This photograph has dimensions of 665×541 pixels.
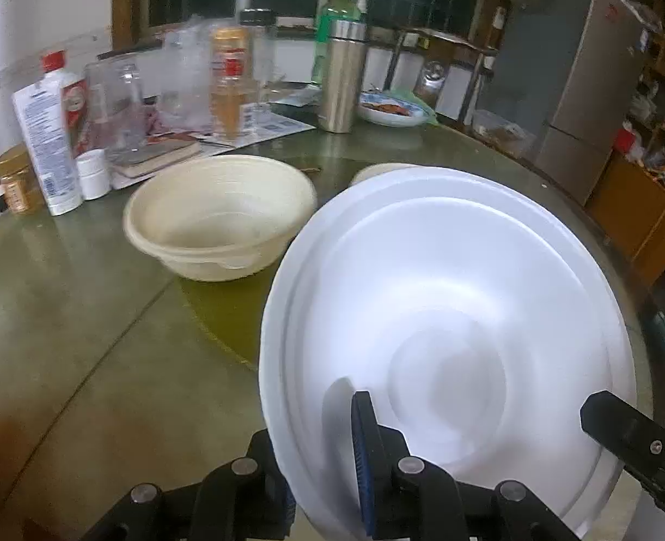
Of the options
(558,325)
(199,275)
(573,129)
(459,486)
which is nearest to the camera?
(459,486)

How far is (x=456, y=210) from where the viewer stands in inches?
5.40

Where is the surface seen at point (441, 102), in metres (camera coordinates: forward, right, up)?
(1.318, 0.484, 0.766)

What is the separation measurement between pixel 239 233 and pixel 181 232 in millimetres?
52

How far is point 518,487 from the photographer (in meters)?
0.060

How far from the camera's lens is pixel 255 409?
0.198m

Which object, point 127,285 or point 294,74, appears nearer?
point 127,285

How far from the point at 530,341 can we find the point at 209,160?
0.931ft

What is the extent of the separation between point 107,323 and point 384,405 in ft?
0.742

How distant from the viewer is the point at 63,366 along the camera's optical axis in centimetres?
18.9

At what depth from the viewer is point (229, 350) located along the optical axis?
8.12 inches

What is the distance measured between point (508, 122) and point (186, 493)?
878mm

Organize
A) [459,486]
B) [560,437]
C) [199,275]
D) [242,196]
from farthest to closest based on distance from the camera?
[242,196], [199,275], [560,437], [459,486]

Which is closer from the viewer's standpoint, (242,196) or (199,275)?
(199,275)

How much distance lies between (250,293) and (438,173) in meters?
0.164

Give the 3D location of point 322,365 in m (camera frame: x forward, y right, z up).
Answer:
(0.112, -0.004, -0.033)

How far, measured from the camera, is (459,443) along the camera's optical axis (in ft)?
0.409

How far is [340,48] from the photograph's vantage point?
0.417 meters

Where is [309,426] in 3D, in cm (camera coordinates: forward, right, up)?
(9.1, -0.7, -4.5)

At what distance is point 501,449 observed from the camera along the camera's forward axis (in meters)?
0.119

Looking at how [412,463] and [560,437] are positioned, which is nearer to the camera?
[412,463]

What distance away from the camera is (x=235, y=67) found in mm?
377

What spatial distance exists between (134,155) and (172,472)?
0.369 metres
